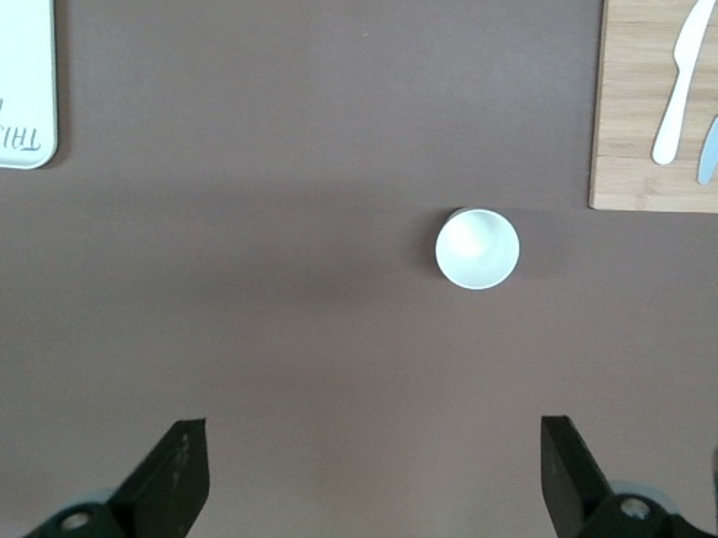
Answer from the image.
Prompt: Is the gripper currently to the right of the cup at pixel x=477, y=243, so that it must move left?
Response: No

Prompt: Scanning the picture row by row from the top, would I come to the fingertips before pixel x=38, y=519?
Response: Yes

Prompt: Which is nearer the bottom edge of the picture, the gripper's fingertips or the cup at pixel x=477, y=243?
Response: The gripper's fingertips

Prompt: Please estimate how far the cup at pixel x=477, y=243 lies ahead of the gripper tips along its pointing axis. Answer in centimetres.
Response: 39.5

